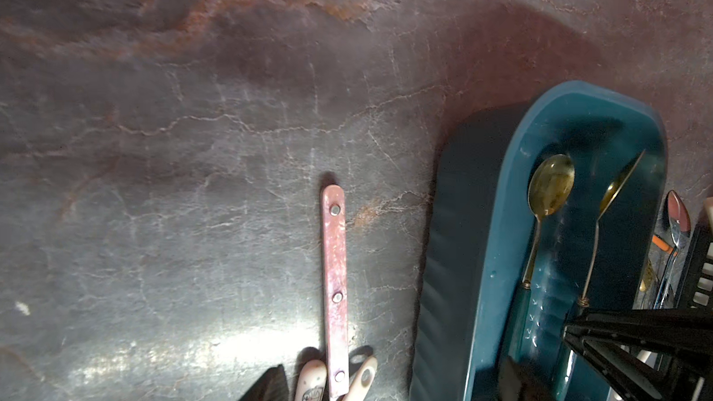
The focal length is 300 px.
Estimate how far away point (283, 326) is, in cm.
16.5
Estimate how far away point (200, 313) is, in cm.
14.4
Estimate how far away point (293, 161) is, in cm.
15.1
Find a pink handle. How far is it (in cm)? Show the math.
Position in the image: (334, 195)
Endpoints: (332, 185), (339, 396)
Apparent size = √((339 - 332)² + (396 - 185)²) = 211 px
Physical size ≈ 11.5 cm
Distance = focal length · physical size / apparent size = 300 · 11.5 / 211 = 16.4 cm
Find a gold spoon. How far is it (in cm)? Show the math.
Position in the image: (552, 180)
Endpoints: (503, 337), (560, 154)
Apparent size = √((560 - 503)² + (337 - 154)²) = 192 px
Physical size ≈ 15.1 cm
Distance = focal length · physical size / apparent size = 300 · 15.1 / 192 = 23.6 cm
